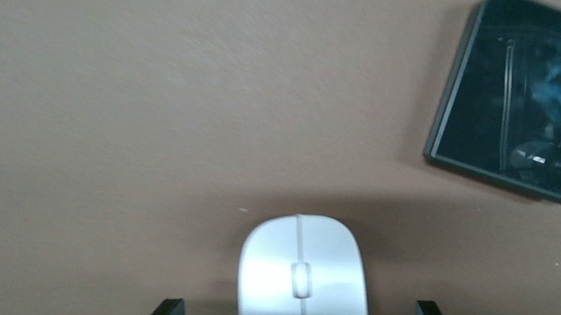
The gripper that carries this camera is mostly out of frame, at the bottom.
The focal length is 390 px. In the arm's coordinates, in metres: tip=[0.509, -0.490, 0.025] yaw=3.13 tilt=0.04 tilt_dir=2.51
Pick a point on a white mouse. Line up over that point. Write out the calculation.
White mouse: at (303, 309)
Spot straight below the gripper: (300, 309)
Gap right in the picture ≈ 0.001 m
Gap up in the picture ≈ 0.001 m
Picture right, in the arm's axes = (cos(yaw), sin(yaw)) = (cos(3.13), sin(3.13)) = (-1.000, 0.012)
Picture up, in the arm's axes = (-sin(yaw), cos(yaw)) = (-0.012, -1.000)
Move = gap right · picture right + gap up · picture up = 0.001 · (-1.000, 0.012) + 0.001 · (-0.012, -1.000) = (-0.001, -0.001) m
New position = tip + move = (0.509, -0.490) + (-0.001, -0.001) = (0.508, -0.491) m
Length of the move = √((-0.001)² + (-0.001)²) = 0.001 m
Lined up already (within 0.02 m)? 0.001 < 0.02, so yes
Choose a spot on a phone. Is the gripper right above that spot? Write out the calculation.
Phone: at (527, 110)
Spot straight below the gripper: (300, 309)
Gap right in the picture ≈ 0.100 m
Gap up in the picture ≈ 0.082 m
Picture right, in the arm's axes = (cos(yaw), sin(yaw)) = (cos(3.13), sin(3.13)) = (-1.000, 0.012)
Picture up, in the arm's axes = (-sin(yaw), cos(yaw)) = (-0.012, -1.000)
Move = gap right · picture right + gap up · picture up = 0.100 · (-1.000, 0.012) + 0.082 · (-0.012, -1.000) = (-0.101, -0.081) m
New position = tip + move = (0.509, -0.490) + (-0.101, -0.081) = (0.408, -0.571) m
Length of the move = √((-0.101)² + (-0.081)²) = 0.129 m
Lined up (within 0.02 m)? 0.129 ≥ 0.02, so no
